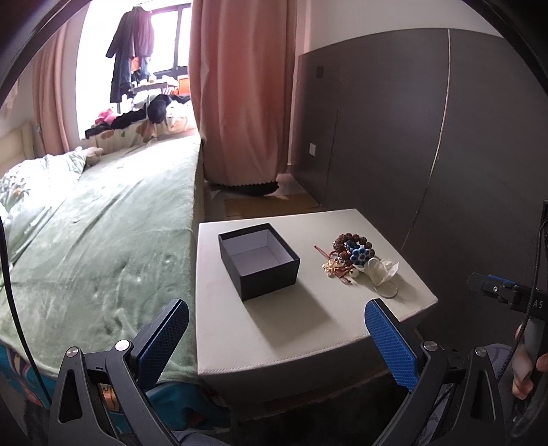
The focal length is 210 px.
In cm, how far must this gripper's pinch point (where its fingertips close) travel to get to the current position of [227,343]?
19.2

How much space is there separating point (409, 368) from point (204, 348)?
0.273 meters

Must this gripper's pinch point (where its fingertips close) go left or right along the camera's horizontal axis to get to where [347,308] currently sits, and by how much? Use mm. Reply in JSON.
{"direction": "right", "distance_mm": 121}

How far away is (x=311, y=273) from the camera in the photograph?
0.393 metres

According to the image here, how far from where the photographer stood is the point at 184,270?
382 millimetres

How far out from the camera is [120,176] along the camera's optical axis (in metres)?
0.809

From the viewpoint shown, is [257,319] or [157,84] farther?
[157,84]

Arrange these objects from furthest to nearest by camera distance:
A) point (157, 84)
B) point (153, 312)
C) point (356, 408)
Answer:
1. point (157, 84)
2. point (356, 408)
3. point (153, 312)

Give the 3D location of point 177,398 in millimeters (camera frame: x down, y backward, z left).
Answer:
(201, -188, 123)

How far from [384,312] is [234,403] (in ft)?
1.710

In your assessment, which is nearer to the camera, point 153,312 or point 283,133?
point 153,312

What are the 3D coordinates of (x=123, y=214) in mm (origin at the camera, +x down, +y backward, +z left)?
(-75, -532, 475)

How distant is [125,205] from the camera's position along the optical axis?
0.577 metres

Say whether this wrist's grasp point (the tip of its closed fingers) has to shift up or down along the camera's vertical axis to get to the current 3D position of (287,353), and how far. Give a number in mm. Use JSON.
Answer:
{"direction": "down", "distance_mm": 123}

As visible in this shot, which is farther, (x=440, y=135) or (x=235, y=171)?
(x=235, y=171)

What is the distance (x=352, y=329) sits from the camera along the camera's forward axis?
0.292m

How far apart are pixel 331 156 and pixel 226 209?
798mm

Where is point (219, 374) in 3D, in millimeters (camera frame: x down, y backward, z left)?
(180, -231, 75)

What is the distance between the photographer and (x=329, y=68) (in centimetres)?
103.0

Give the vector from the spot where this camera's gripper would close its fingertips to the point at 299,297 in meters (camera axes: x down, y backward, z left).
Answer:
(0.065, -0.217, -0.041)

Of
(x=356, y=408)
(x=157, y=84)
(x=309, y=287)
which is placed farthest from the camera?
(x=157, y=84)

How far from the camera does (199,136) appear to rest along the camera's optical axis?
143.9 centimetres

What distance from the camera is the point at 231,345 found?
0.267 metres

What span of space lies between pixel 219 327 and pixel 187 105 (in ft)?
6.363

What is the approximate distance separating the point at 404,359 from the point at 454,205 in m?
0.752

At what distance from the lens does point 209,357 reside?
0.814 feet

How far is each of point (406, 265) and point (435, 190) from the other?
424 mm
